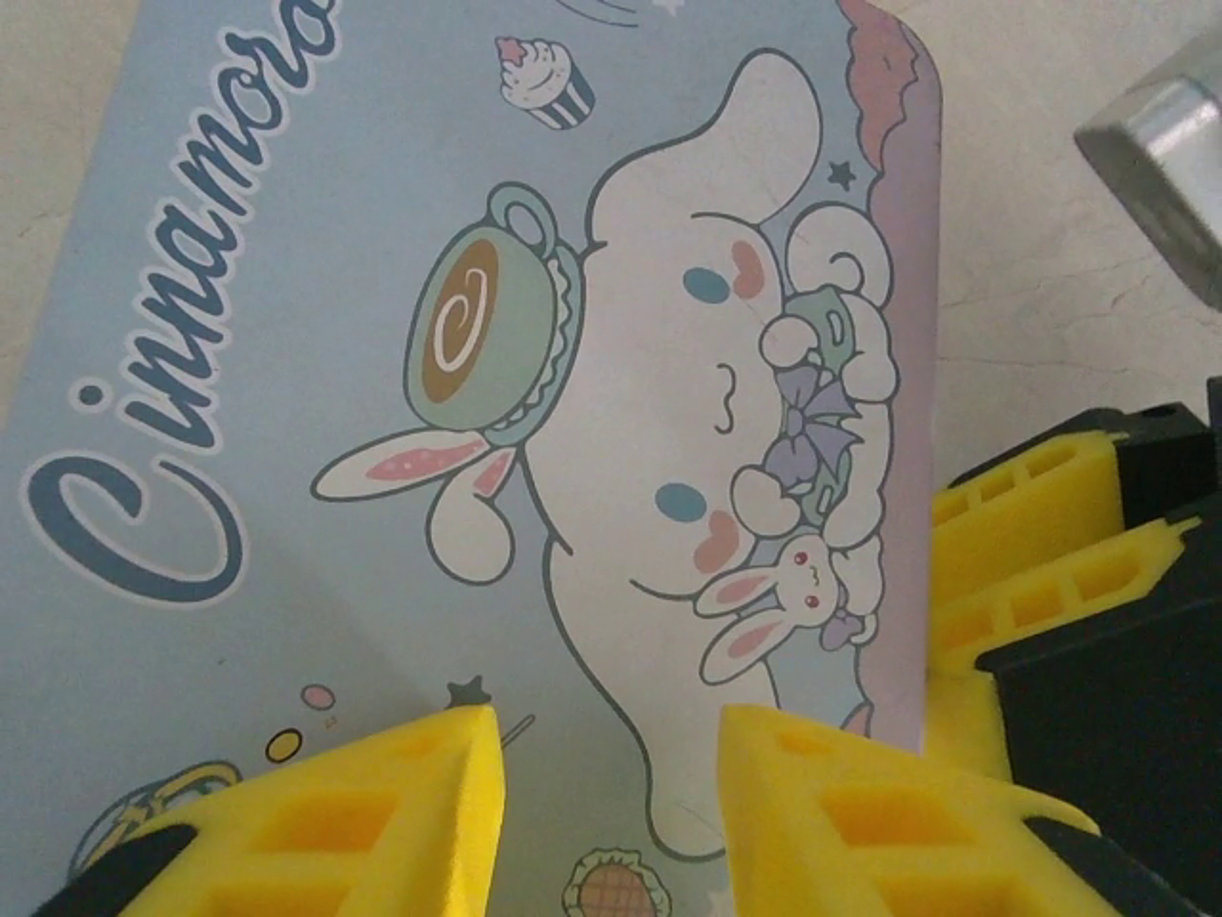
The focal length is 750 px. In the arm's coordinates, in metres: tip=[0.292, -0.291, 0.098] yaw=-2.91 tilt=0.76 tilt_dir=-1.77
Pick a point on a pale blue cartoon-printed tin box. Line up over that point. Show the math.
Pale blue cartoon-printed tin box: pixel (575, 383)
Where the gripper would land: (590, 739)
Gap right in the image ~ -0.003 m
Gap up in the image ~ 0.049 m
Image right, in the arm's axes = (cos(yaw), sin(yaw)) = (cos(-2.91), sin(-2.91)) = (-0.973, -0.230)
Image up, in the arm's axes = (-sin(yaw), cos(yaw)) = (0.230, -0.973)
Move = gap right * image right + gap up * image up = -0.003 * (-0.973, -0.230) + 0.049 * (0.230, -0.973) = (0.014, -0.047) m
New position = tip + move = (0.292, -0.291) + (0.014, -0.047) = (0.306, -0.338) m
Distance to move = sqrt(0.014**2 + (-0.047)**2) = 0.049 m
Lined up to begin with (within 0.02 m)? 0.049 >= 0.02, so no
